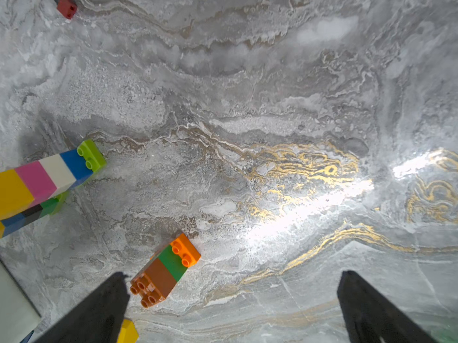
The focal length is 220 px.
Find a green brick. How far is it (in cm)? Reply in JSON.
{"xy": [171, 260], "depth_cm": 22.7}
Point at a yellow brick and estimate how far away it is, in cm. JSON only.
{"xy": [1, 196], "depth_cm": 18.3}
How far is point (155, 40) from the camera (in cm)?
17.8
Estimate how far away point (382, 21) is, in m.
0.121
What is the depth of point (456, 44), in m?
0.113
